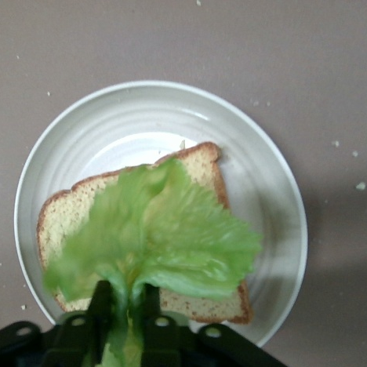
<question>Quick one: fingertip distance to the lettuce at x=155, y=239? (in centimeters)</question>
<answer>4.1cm</answer>
<question>How far sideways must you move the gripper to be aligned with the plate at x=266, y=181? (in centimeters)</question>
<answer>right by 8.2cm</answer>
<question>how far is the plate at x=266, y=181 in front of gripper along the direction its pointing
(in centimeters)</question>
<answer>2.6cm</answer>
<question>Which ways, and how much each, should the gripper shift so its fingertips land on the bread at x=206, y=168? (in centimeters)</question>
<answer>right by 4.7cm, up by 6.9cm and forward by 3.4cm</answer>
<question>vertical offset of the plate at x=266, y=181 from the tool axis in the gripper's own frame? (in centimeters)</question>
<answer>up by 6.2cm</answer>
